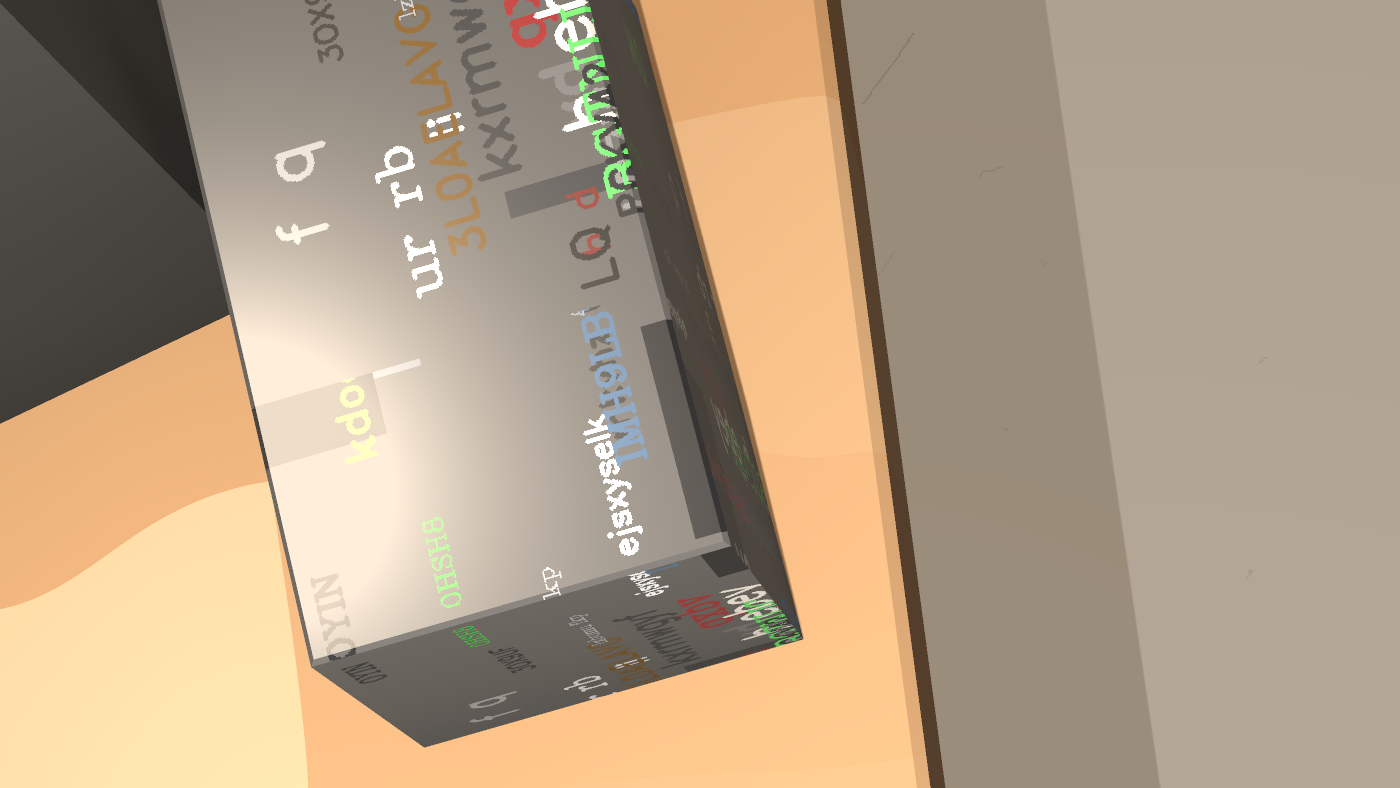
The 3D distance between the surface at 406,476 and the box at 477,351 comes to 0.8 inches.
The 3D distance between the surface at 607,458 and the surface at 1232,1 comes to 42.8 inches.
The Euclidean distance from the surface at 315,230 to the surface at 328,377 measures 0.9 inches.
